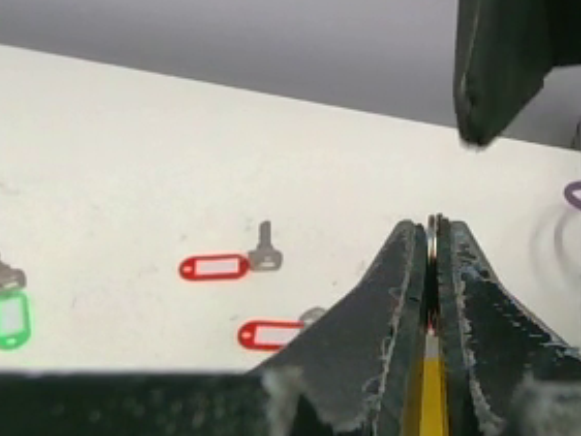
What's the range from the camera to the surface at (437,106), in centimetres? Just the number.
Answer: 79.3
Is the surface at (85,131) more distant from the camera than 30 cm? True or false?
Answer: true
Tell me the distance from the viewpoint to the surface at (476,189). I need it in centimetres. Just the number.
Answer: 67.9
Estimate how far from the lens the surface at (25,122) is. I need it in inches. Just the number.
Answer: 29.0
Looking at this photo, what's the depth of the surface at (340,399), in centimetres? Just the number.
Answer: 7.2
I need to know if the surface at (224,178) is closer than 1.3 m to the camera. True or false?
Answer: true
